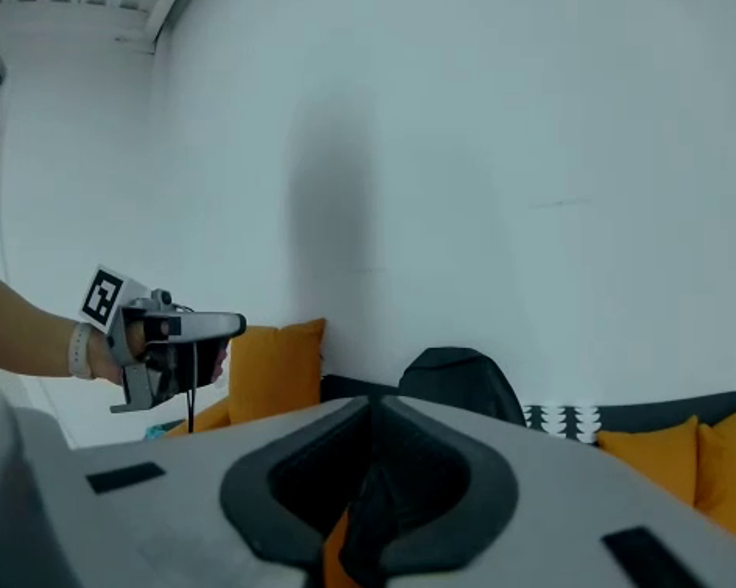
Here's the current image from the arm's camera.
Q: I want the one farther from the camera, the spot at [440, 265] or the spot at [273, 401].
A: The spot at [273, 401]
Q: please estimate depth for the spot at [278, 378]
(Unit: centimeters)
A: 59.8cm
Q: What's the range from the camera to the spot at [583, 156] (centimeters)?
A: 23.4cm
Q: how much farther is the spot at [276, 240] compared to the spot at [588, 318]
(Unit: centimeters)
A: 33.4cm
